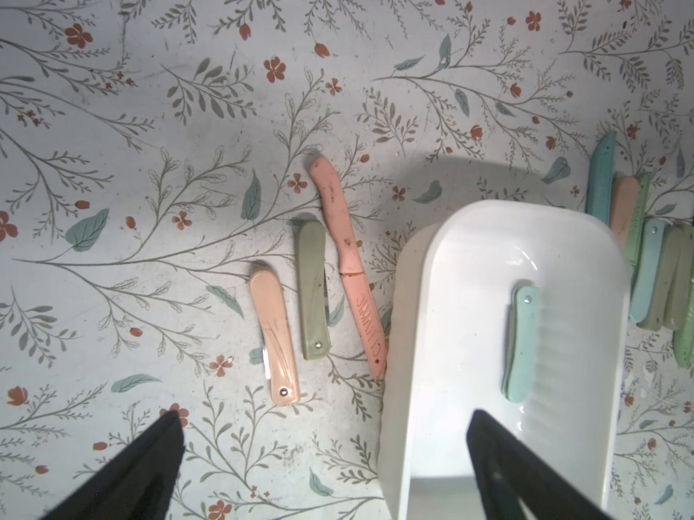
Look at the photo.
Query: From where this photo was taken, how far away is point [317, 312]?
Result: 8.7in
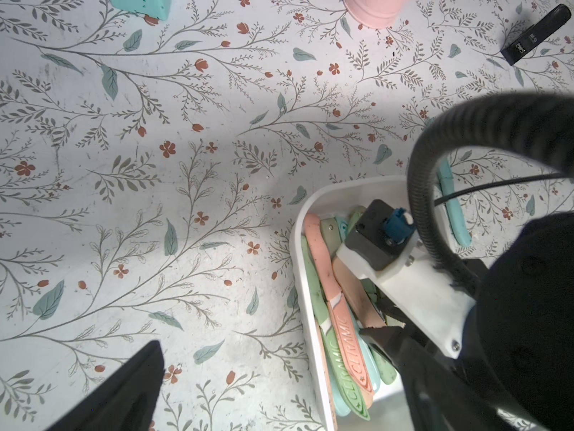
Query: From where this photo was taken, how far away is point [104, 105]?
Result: 9.7in
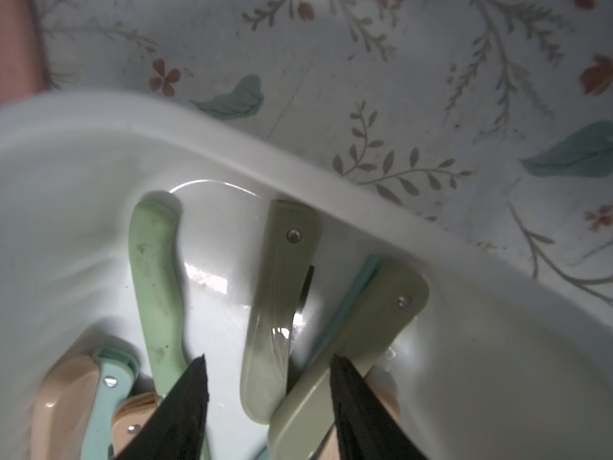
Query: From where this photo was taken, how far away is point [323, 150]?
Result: 4.1in
